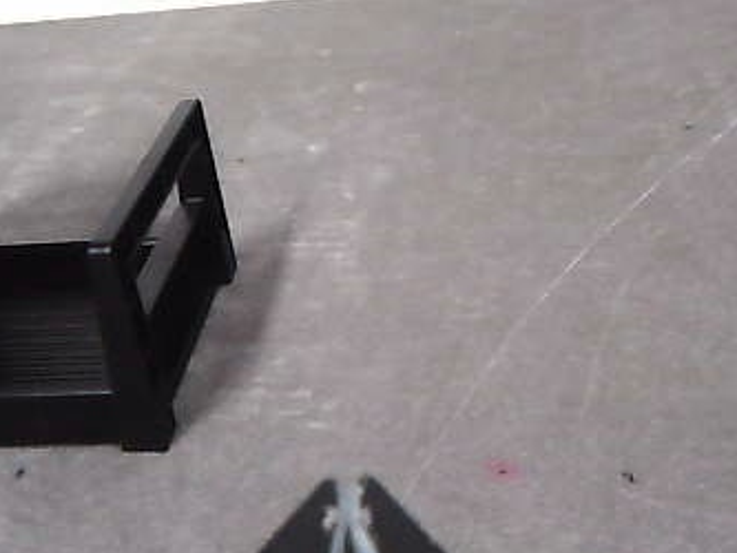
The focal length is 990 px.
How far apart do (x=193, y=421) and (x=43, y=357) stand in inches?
2.99

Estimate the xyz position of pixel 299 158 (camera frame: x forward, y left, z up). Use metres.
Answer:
(0.521, 0.036, 0.062)

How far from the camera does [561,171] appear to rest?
0.473 metres

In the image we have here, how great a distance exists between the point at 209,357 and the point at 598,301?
14.9 centimetres

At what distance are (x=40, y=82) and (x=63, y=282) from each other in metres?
0.289

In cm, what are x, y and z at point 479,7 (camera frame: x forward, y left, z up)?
(69.6, -7.6, 18.5)

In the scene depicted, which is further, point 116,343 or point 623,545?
point 116,343

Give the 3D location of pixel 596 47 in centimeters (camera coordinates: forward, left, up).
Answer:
(60.6, -13.6, 13.7)

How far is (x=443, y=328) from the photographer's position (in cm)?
37.4

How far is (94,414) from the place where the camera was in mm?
333

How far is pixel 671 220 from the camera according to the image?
16.61 inches

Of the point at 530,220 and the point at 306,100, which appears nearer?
the point at 530,220

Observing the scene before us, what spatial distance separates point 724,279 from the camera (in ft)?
1.246

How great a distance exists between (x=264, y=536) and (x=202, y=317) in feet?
0.401

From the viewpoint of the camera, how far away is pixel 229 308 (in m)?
0.403

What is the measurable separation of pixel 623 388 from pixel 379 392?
8.2 cm

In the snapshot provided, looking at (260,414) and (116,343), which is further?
(260,414)

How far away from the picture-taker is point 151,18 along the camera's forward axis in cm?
76.7

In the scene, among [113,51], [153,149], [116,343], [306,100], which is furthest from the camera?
[113,51]

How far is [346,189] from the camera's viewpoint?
1.586 feet

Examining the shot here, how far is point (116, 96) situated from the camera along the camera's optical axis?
0.630m

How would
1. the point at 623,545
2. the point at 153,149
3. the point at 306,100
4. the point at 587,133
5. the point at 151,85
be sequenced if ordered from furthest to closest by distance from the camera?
the point at 151,85, the point at 306,100, the point at 587,133, the point at 153,149, the point at 623,545

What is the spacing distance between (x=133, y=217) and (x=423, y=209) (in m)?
0.173
